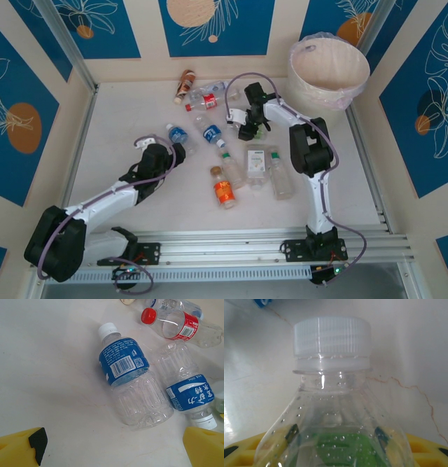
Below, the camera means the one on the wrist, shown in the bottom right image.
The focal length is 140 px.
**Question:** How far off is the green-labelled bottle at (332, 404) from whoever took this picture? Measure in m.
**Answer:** Roughly 0.093m from the viewpoint.

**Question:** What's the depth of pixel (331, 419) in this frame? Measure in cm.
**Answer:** Pixel (331, 419) sits about 8.9cm away.

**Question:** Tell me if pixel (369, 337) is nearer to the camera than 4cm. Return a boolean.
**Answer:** false

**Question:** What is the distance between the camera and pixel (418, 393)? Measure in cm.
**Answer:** Its depth is about 11.0cm.

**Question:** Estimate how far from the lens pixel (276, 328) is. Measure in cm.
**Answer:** Maybe 9.3cm.

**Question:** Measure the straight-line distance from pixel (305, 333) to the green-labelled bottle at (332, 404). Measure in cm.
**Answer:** Close to 5.0cm.

